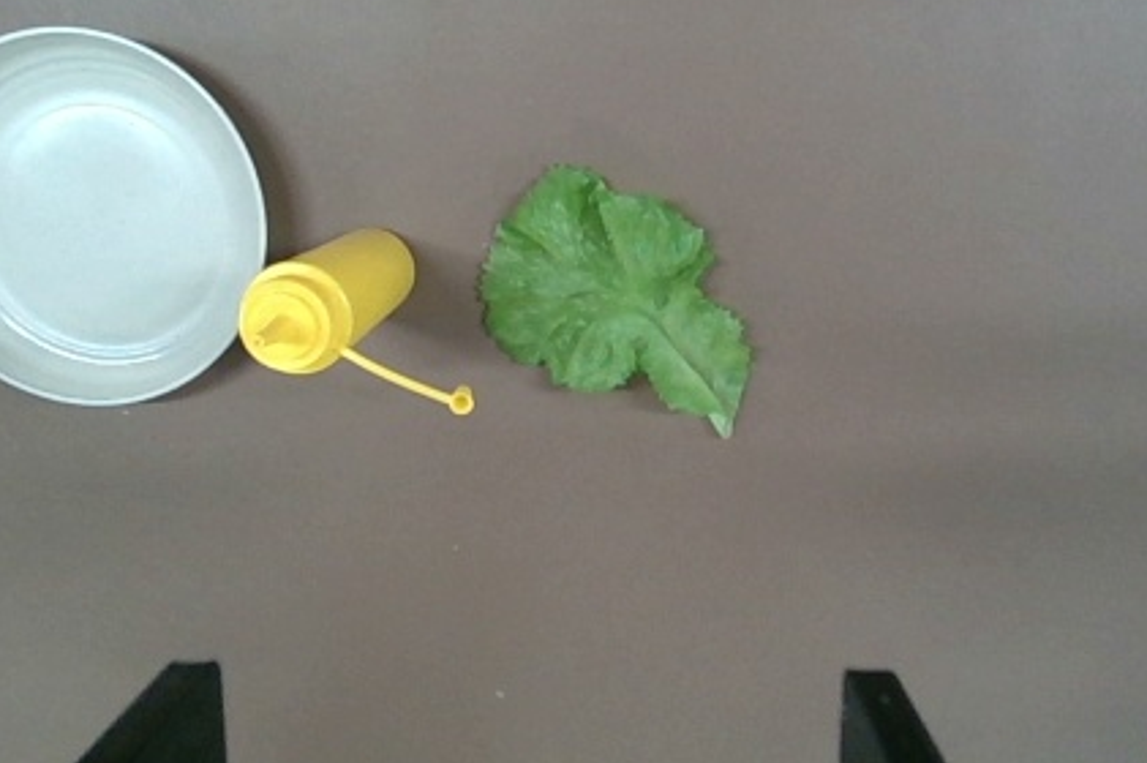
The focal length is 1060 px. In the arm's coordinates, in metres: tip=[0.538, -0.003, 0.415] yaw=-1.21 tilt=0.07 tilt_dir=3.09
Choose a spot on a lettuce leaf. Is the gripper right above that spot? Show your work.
Lettuce leaf: pixel (595, 271)
Where the gripper would land: (603, 288)
Offset right in the image ≈ -0.004 m
Offset up in the image ≈ 0.009 m
Image right, in the arm's axes = (cos(yaw), sin(yaw)) = (cos(-1.21), sin(-1.21)) = (0.353, -0.936)
Image up, in the arm's axes = (-sin(yaw), cos(yaw)) = (0.936, 0.353)
Move = offset right × image right + offset up × image up = -0.004 × (0.353, -0.936) + 0.009 × (0.936, 0.353) = (0.007, 0.007) m
Target = tip + move = (0.538, -0.003) + (0.007, 0.007) = (0.545, 0.004) m
Length of the move = √(0.007² + 0.007²) = 0.010 m
Lined up (within 0.02 m)? 0.010 < 0.02, so yes
